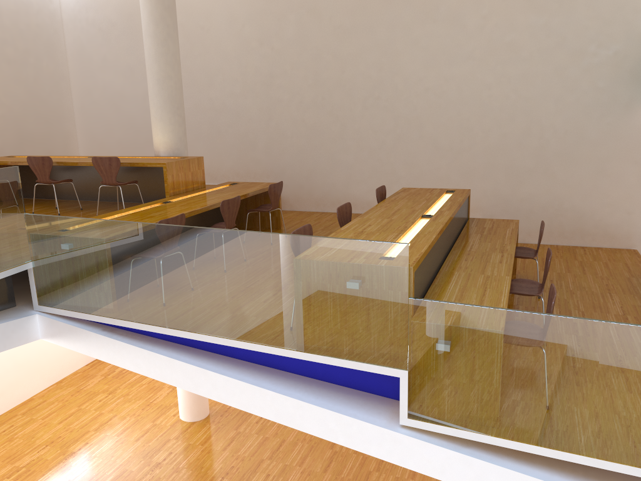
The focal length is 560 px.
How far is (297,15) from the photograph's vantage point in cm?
782

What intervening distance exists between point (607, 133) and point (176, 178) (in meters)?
5.21

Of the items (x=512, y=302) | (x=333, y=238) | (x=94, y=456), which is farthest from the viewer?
(x=94, y=456)

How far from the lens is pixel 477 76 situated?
7167mm

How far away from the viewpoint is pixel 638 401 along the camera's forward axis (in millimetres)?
2772

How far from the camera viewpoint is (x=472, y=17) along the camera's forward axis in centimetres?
703

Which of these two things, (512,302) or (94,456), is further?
(94,456)

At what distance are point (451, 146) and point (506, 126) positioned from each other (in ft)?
2.44

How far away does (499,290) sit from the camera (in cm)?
375

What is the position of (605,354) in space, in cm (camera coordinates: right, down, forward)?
(143, 57, 279)

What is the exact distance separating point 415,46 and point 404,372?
5.32 metres

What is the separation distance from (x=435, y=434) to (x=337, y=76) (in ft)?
18.6

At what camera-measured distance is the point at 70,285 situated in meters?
4.38

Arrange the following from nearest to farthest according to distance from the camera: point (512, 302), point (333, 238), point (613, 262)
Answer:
point (333, 238)
point (512, 302)
point (613, 262)

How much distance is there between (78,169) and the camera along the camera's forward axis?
7.52 m

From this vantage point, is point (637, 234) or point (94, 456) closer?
point (637, 234)

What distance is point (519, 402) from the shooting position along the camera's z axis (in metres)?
3.03

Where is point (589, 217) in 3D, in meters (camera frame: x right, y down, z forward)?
(3.43, -0.29, 7.08)

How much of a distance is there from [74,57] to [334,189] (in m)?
5.04

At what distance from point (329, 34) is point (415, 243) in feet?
16.0

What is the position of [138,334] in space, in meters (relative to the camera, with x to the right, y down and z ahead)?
(-1.42, 0.74, 4.33)

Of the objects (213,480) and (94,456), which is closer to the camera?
(213,480)

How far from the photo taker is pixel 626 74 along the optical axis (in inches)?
259
